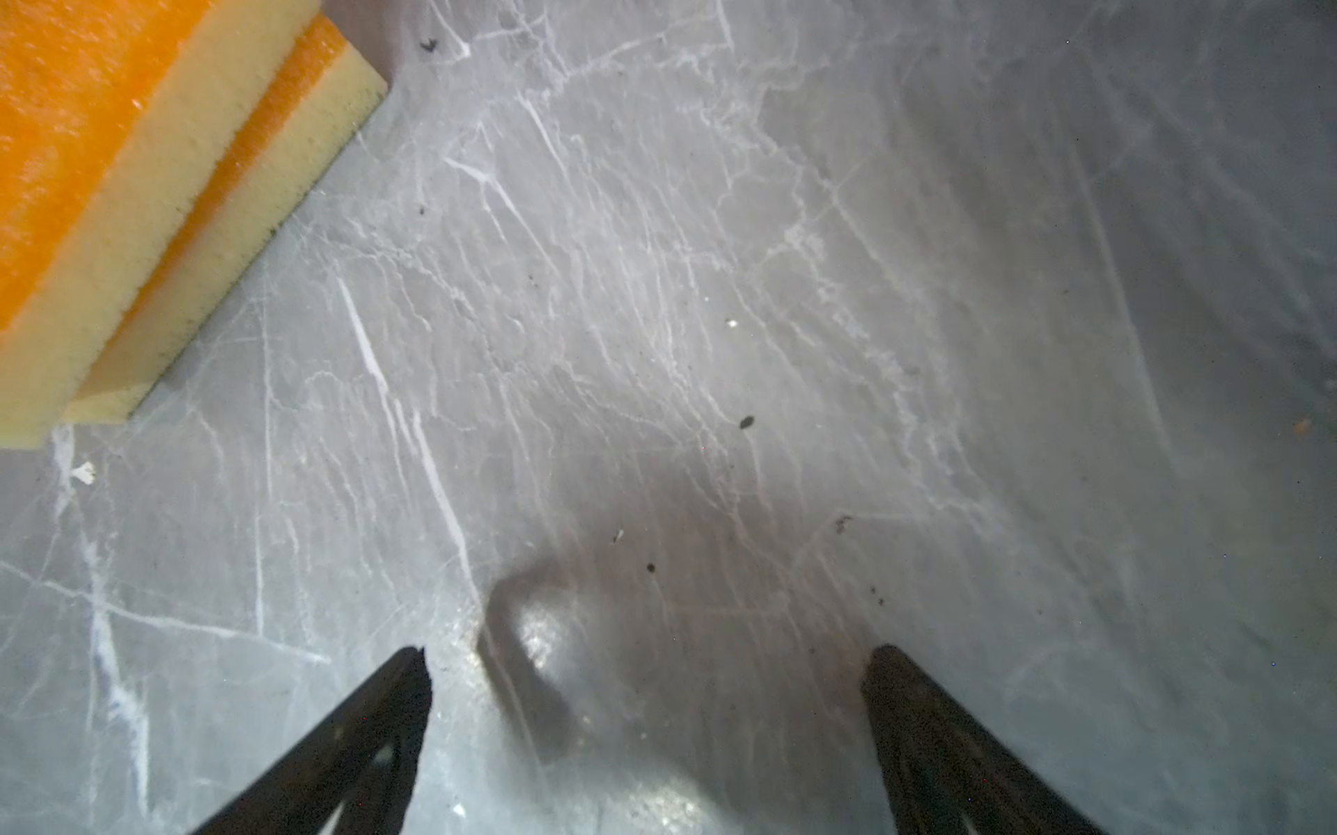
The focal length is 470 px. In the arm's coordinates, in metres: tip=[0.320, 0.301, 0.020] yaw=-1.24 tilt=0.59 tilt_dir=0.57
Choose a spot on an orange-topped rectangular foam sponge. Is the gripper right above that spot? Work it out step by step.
Orange-topped rectangular foam sponge: pixel (132, 82)
Spot straight below the gripper: (655, 651)
Offset right in the picture ≈ -0.094 m
Offset up in the picture ≈ 0.108 m
Picture right, in the arm's axes = (cos(yaw), sin(yaw)) = (cos(-1.24), sin(-1.24)) = (0.325, -0.946)
Picture up, in the arm's axes = (-sin(yaw), cos(yaw)) = (0.946, 0.325)
Move = offset right × picture right + offset up × picture up = -0.094 × (0.325, -0.946) + 0.108 × (0.946, 0.325) = (0.072, 0.124) m
New position = tip + move = (0.320, 0.301) + (0.072, 0.124) = (0.392, 0.425) m
Length of the move = √(0.072² + 0.124²) = 0.143 m
Lined up (within 0.02 m)? 0.143 ≥ 0.02, so no
